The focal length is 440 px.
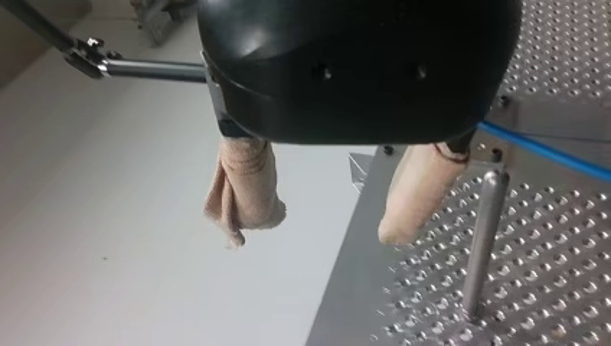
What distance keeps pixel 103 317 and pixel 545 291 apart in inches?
48.38

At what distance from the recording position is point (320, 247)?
124.0cm

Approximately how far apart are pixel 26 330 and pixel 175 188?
0.599m

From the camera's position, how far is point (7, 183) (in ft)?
5.598

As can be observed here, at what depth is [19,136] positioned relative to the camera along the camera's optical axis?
6.254ft

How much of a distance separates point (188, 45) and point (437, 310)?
1965 mm

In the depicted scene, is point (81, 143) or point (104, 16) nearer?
point (81, 143)

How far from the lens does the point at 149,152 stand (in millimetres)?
1678

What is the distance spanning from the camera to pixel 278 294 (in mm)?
1202

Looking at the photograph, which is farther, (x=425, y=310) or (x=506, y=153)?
(x=506, y=153)

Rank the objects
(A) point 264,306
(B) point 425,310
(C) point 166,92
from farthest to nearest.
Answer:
(C) point 166,92
(A) point 264,306
(B) point 425,310

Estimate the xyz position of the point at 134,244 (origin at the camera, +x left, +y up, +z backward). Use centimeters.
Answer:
(55.9, -18.3, -139.8)

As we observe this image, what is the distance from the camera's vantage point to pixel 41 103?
6.743 ft

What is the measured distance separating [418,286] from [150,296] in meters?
1.098

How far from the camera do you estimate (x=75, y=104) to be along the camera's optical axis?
78.47 inches

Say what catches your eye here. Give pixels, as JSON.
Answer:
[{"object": "cable", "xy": [546, 153]}]

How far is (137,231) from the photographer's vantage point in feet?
4.694

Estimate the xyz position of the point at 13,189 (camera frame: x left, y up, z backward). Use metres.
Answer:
(1.134, -0.011, -1.677)
